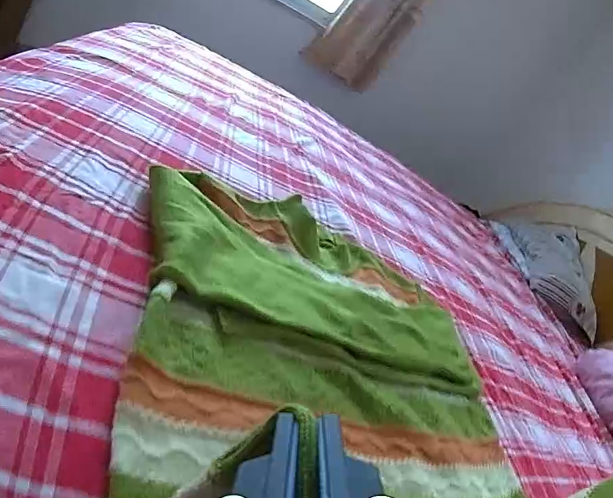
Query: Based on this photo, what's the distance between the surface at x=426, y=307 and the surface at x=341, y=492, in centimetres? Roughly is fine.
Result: approximately 50 centimetres
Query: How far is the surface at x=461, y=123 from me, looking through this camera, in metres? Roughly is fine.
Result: approximately 2.34 metres
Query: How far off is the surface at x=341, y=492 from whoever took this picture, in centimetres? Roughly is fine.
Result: approximately 7 centimetres
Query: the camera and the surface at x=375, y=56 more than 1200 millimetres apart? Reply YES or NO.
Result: YES
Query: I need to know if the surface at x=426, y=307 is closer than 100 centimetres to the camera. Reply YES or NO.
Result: YES
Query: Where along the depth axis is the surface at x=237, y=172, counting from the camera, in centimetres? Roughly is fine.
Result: approximately 56 centimetres
